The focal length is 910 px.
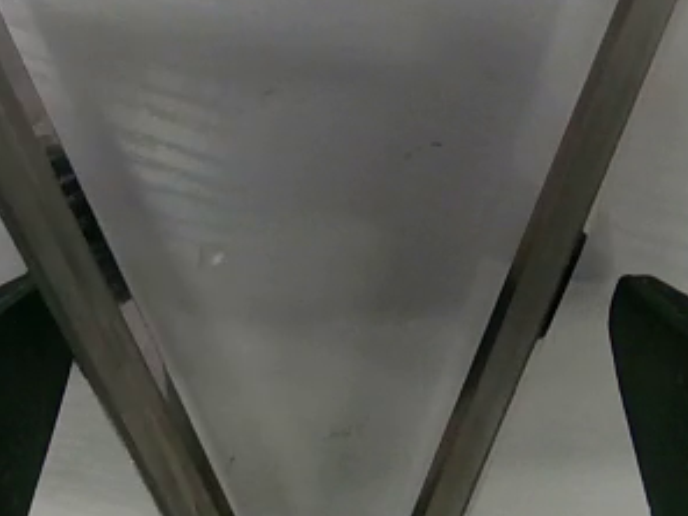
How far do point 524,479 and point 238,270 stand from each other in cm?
7.0

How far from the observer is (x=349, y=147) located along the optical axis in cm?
14.3

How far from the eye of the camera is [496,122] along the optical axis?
0.142 meters

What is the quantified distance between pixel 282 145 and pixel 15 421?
56 millimetres

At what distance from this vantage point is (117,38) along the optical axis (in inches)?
5.29

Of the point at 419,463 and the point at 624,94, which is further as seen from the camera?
the point at 419,463

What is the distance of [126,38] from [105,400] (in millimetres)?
65

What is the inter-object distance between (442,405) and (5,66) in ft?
0.308

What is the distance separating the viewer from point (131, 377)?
0.528 ft

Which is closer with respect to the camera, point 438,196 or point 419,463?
point 438,196

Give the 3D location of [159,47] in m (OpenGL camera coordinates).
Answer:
(-0.028, 0.032, -0.135)

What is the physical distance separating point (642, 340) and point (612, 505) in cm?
6.0

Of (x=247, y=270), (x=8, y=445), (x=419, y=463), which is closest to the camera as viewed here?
(x=8, y=445)

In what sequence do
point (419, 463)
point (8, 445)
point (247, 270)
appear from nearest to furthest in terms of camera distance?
1. point (8, 445)
2. point (247, 270)
3. point (419, 463)

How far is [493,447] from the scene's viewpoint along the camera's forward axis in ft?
0.566

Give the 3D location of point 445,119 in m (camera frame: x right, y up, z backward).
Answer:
(0.016, 0.022, -0.142)

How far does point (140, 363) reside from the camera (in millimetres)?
160

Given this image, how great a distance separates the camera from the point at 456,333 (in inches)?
6.31

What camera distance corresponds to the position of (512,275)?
15.5 cm

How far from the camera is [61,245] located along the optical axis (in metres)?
0.148

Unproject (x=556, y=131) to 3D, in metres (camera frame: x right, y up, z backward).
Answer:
(0.034, 0.020, -0.143)

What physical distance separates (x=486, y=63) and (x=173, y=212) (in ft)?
0.182
